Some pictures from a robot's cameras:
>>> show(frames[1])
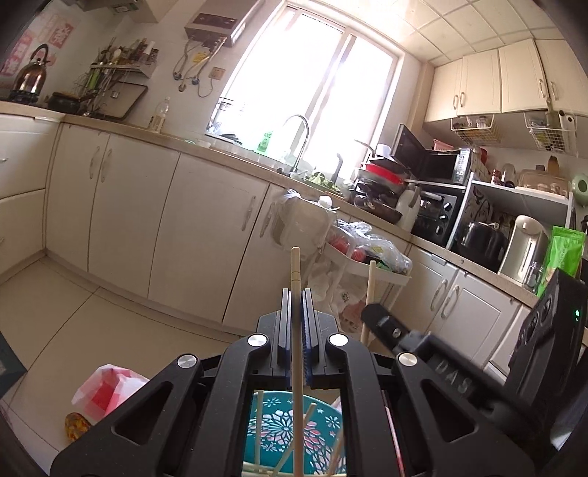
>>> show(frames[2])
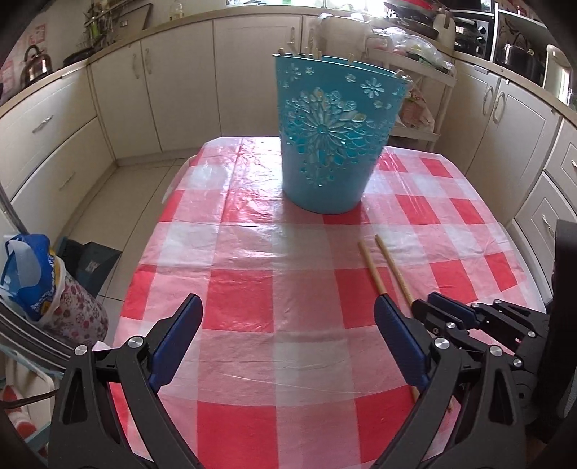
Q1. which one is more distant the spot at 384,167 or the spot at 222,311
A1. spot at 384,167

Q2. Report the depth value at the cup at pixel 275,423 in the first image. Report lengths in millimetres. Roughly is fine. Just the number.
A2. 163

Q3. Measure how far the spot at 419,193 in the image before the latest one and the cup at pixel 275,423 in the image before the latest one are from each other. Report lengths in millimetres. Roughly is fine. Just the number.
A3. 1238

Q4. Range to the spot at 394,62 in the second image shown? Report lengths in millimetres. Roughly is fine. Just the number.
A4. 499

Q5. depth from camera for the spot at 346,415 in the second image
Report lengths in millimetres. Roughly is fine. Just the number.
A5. 113

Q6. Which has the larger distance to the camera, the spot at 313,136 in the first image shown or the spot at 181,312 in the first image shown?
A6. spot at 313,136 in the first image shown

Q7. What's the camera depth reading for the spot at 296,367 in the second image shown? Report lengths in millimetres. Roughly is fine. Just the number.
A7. 139

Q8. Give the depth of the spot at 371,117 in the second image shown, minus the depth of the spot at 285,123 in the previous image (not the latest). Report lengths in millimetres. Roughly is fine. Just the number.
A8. -1171

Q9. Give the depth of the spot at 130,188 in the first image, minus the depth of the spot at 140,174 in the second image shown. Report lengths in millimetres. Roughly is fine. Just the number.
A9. -295

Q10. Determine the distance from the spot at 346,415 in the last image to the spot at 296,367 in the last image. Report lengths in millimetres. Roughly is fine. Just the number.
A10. 53

